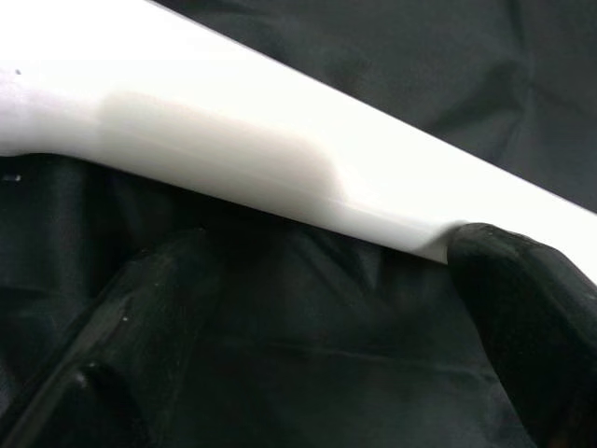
Q1. How far is point (91, 327) from where the picture was taken, in centimetres?
A1. Roughly 5.7 cm

Q2. Along the viewing direction, how far away is the leg @ (234, 150), in centimetres?
A2. Roughly 8.0 cm

Q3. Would point (93, 110) be more than 4.7 cm from the camera in this shot? Return a boolean.
A3. True

Q4. how far away is point (317, 260) from the camera in this shot
Give it in centimetres.
A4. Roughly 12.2 cm

Q5. For this image, determine the depth of point (350, 395). Give it in centimetres.
A5. Roughly 11.9 cm

Q6. Say the depth of point (517, 349). Give it in centimetres.
A6. Roughly 7.0 cm

